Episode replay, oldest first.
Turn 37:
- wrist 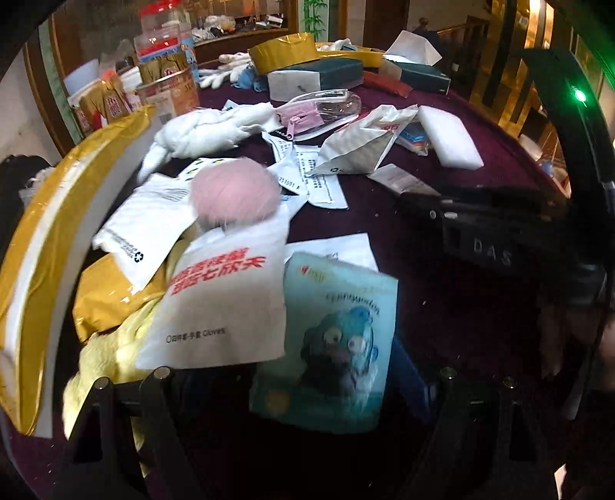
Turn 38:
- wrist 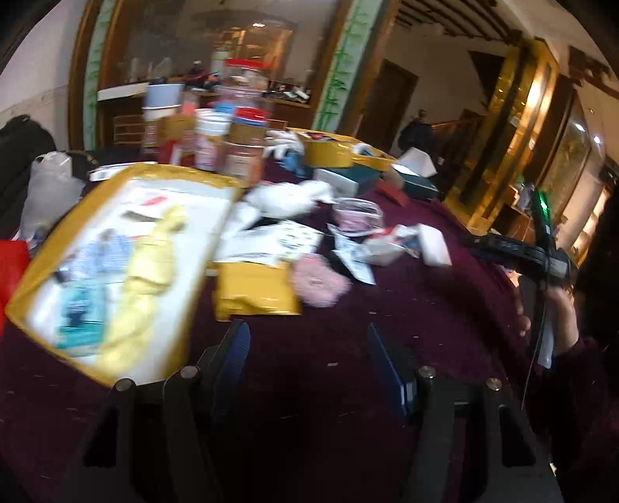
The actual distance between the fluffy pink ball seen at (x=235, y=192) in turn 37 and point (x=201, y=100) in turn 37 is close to 13 in.
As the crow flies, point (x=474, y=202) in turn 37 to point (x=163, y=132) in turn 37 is 10 in.
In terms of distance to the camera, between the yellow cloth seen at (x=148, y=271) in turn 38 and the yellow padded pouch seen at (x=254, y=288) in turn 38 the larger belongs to the yellow padded pouch.
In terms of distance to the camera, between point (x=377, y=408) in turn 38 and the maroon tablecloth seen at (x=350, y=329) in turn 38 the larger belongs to the maroon tablecloth seen at (x=350, y=329) in turn 38.
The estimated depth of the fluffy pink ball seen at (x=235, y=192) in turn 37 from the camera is 4 in.
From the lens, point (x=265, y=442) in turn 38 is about 5 in away.
